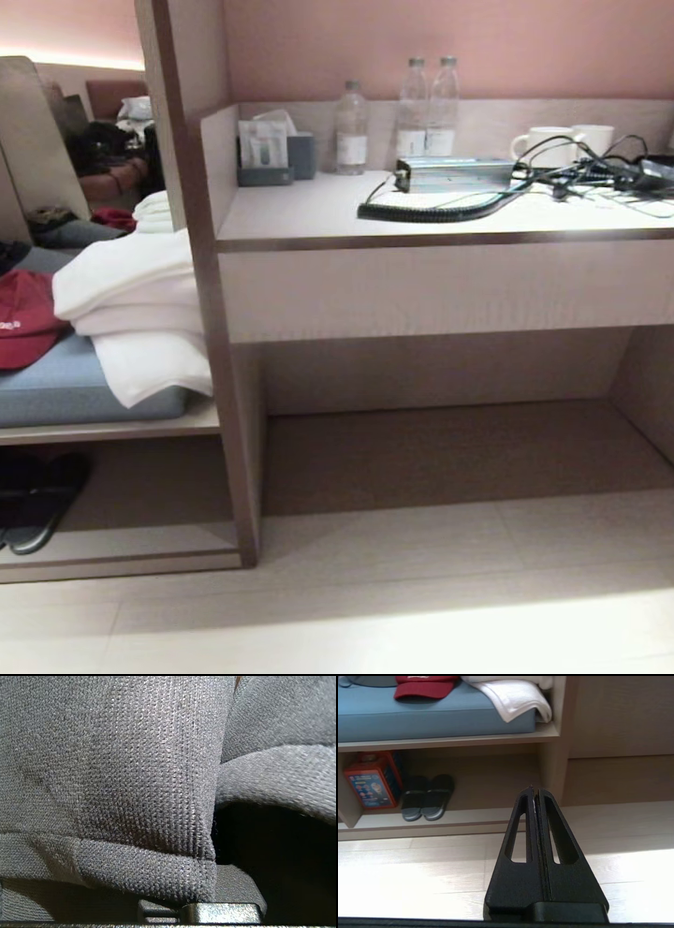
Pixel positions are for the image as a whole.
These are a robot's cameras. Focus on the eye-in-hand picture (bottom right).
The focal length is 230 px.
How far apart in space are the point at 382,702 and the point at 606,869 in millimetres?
907

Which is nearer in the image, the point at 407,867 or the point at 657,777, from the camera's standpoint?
the point at 407,867

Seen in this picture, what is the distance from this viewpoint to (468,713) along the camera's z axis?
65.2 centimetres

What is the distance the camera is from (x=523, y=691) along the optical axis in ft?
2.137

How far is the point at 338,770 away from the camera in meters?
0.854

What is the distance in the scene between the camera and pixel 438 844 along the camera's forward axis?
0.933 meters

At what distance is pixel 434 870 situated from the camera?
846 millimetres

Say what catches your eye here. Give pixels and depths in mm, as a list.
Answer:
- shoe shelf (486, 816): 935 mm

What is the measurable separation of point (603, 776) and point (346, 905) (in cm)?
123.2

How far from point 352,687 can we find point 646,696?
1251mm

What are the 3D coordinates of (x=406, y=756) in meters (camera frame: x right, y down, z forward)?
(-0.523, -0.239, 1.215)

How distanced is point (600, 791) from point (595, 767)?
7.95 inches

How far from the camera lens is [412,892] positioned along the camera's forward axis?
2.590 feet

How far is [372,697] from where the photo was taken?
690 millimetres

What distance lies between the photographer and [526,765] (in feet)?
3.846

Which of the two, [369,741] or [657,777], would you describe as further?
[657,777]

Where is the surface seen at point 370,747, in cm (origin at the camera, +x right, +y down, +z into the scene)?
(-40.3, -16.3, 68.8)

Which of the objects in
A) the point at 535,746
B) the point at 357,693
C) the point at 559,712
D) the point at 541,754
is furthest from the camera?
the point at 535,746
